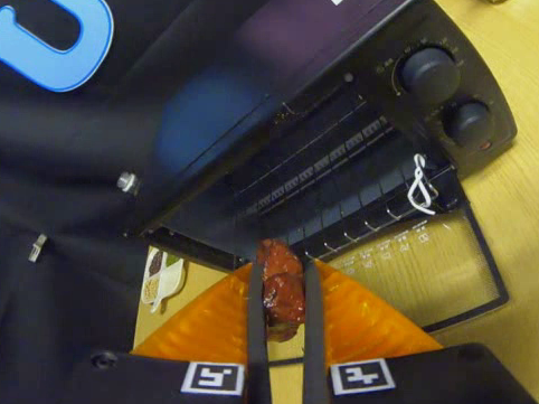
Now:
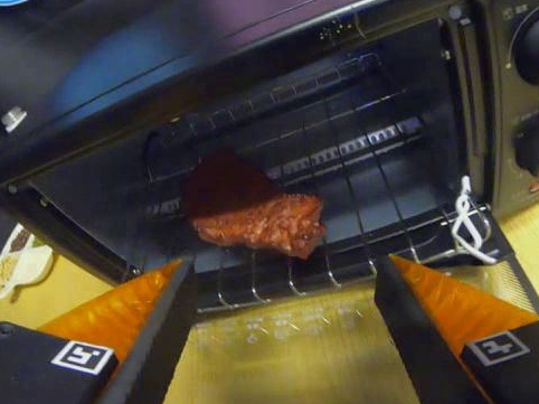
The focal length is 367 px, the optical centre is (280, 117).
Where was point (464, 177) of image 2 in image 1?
[416, 155]
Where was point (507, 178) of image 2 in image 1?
[452, 147]
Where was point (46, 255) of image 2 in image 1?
[179, 268]
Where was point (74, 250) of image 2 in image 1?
[199, 256]
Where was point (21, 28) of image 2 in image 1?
[93, 101]
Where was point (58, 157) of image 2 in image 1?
[175, 204]
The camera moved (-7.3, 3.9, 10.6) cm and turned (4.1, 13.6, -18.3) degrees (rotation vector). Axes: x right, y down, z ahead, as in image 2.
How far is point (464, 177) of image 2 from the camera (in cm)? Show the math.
Same point in image 1: (416, 155)
Lens distortion: too large to triangulate
Depth by eye ≈ 17.3 cm
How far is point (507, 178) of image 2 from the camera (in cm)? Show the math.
Same point in image 1: (452, 147)
Lens distortion: too large to triangulate
Depth by eye ≈ 17.2 cm
